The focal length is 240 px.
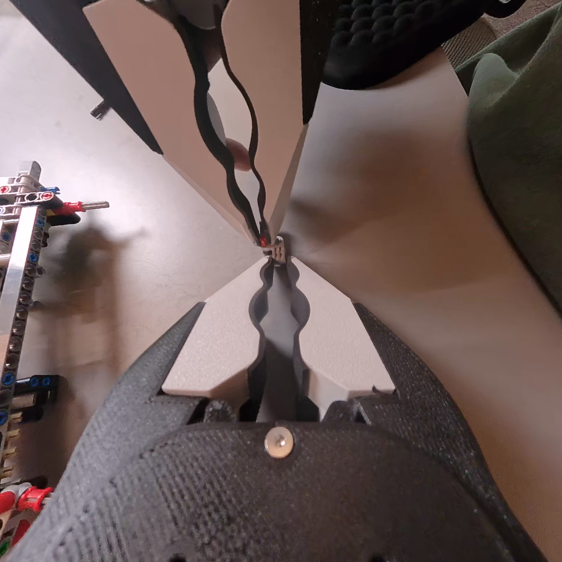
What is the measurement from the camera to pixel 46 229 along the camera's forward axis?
0.151 meters

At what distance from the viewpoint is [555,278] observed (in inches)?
5.00

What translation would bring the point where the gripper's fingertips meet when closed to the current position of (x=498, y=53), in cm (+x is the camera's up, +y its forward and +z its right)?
(19.3, 6.3, 19.9)

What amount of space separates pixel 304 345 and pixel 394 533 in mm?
45

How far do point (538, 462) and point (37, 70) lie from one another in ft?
1.604

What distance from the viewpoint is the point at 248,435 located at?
0.167 feet

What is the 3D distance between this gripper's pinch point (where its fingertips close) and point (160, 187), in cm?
11.4

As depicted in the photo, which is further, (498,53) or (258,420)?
(498,53)

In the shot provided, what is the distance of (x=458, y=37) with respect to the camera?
22.1 centimetres

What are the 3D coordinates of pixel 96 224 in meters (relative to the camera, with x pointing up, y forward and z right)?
(0.043, 0.179, -0.140)

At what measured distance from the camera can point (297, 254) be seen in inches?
6.22

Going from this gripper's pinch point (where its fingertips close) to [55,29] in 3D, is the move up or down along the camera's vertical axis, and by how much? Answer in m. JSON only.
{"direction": "up", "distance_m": 0.060}

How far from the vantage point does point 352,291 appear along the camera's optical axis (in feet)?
0.485

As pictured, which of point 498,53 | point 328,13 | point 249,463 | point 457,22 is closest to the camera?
point 249,463

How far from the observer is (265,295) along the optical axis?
4.11 inches

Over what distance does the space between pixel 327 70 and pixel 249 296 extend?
0.664ft

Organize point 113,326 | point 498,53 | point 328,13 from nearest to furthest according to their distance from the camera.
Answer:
point 328,13
point 113,326
point 498,53

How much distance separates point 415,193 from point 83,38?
0.178m

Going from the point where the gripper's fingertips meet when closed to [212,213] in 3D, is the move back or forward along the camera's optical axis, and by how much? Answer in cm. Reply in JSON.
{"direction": "forward", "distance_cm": 2.0}

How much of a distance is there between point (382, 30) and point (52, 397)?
0.340m

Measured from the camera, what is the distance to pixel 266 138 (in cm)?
9.6

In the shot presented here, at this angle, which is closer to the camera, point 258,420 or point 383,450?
point 383,450

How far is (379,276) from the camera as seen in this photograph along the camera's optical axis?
149mm

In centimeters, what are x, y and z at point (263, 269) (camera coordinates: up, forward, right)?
(0.6, 11.7, -0.9)

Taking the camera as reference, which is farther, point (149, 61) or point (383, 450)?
point (149, 61)

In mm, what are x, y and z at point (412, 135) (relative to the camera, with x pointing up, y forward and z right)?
(108, 175, 97)

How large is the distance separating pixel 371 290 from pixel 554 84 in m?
0.134
